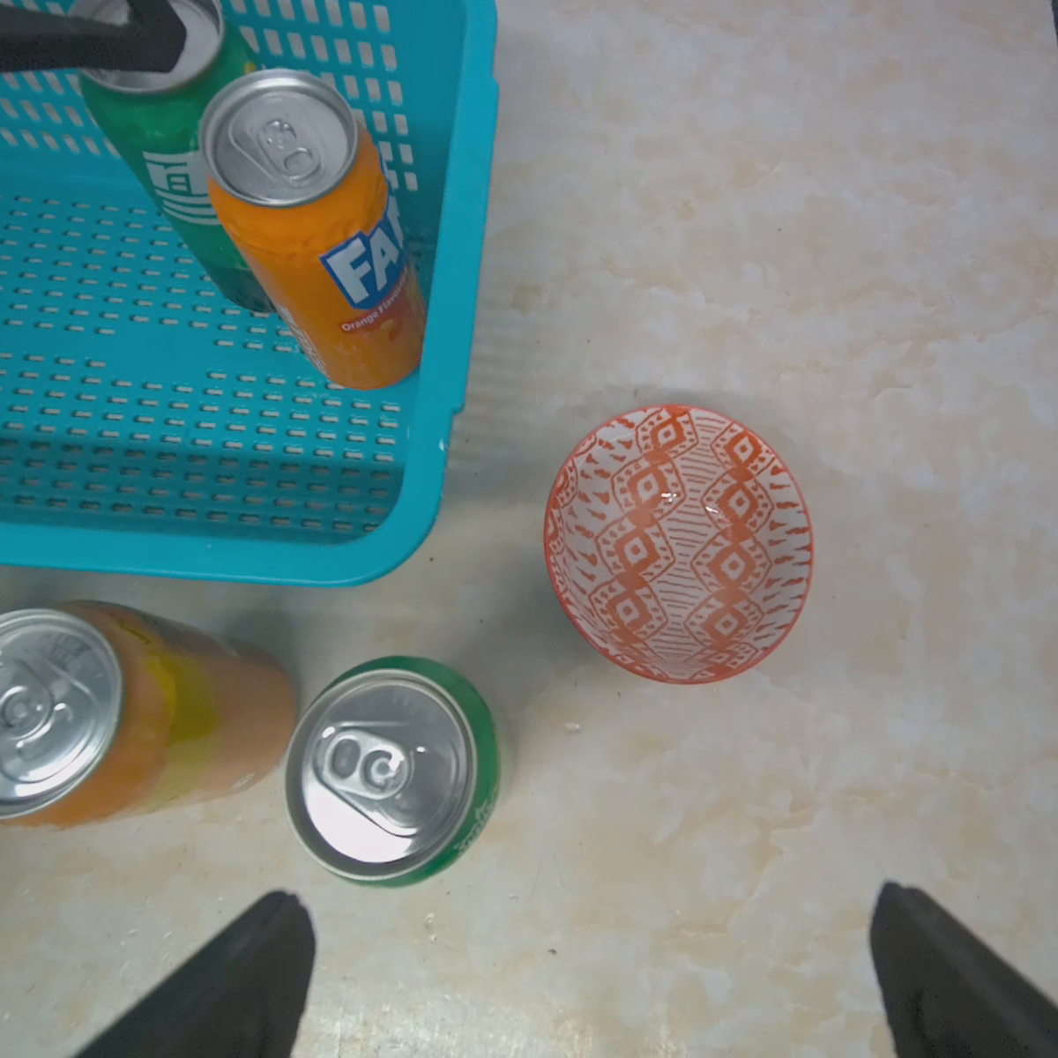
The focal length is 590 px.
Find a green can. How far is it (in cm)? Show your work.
Position in the image: (398, 747)
Edge pixels: (319, 697), (467, 845)
Apparent span = √((467 − 319)² + (845 − 697)²) = 209 px
Real span ≈ 5.9 cm
Distance = focal length × real span / apparent span = 590 × 5.9 / 209 = 16.7 cm
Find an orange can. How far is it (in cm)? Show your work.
Position in the image: (298, 185)
Edge pixels: (247, 260), (394, 197)
Apparent span = √((394 − 247)² + (260 − 197)²) = 160 px
Real span ≈ 5.8 cm
Distance = focal length × real span / apparent span = 590 × 5.8 / 160 = 21.4 cm
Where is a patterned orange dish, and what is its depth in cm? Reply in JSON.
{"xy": [680, 526], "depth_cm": 29.6}
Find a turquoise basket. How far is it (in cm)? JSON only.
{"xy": [27, 398], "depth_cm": 29.7}
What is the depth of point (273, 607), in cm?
28.6
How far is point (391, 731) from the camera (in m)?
0.173
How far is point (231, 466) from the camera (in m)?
0.300
